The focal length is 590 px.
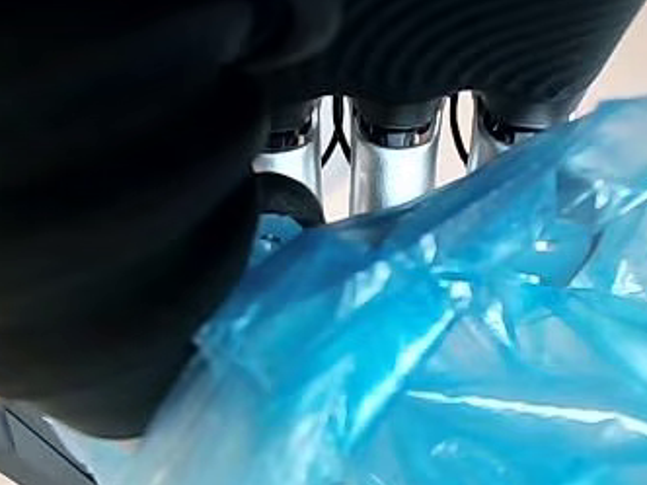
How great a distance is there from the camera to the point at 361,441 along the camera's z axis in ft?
0.37

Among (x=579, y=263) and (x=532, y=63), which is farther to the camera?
(x=579, y=263)

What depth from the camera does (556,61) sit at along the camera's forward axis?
3.41 inches

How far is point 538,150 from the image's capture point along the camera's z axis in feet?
0.37

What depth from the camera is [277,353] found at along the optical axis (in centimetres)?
9.8

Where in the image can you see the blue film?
(560, 445)

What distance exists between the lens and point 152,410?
0.317 ft

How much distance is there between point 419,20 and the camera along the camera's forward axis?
7.3 cm

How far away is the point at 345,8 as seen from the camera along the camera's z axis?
0.07 meters

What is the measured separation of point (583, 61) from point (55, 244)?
7.7 cm

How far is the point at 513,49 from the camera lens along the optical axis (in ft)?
0.27

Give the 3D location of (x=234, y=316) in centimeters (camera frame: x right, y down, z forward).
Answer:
(-1.4, 1.2, 9.5)

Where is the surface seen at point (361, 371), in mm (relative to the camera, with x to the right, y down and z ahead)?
(7, 24, 108)

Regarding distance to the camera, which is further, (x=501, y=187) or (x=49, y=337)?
(x=501, y=187)

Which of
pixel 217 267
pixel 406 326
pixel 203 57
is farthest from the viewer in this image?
pixel 406 326

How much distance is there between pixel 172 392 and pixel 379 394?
39 mm

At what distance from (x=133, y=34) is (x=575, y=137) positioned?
0.310 ft

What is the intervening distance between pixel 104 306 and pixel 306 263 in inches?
1.57
